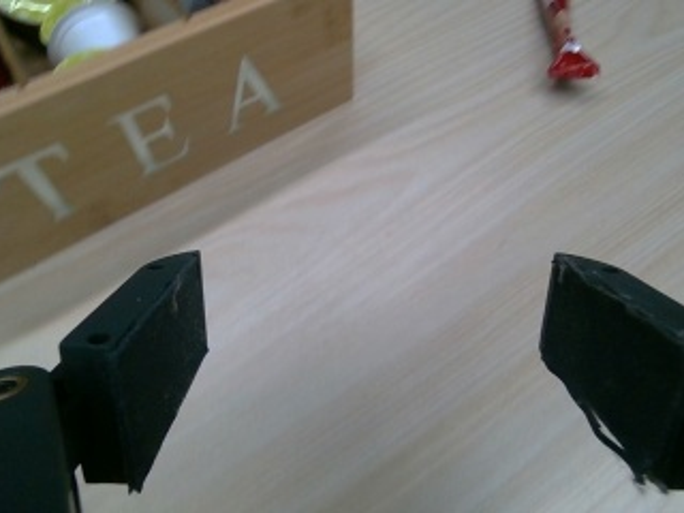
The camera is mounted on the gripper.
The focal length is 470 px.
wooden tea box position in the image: (92, 161)
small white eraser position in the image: not in the image
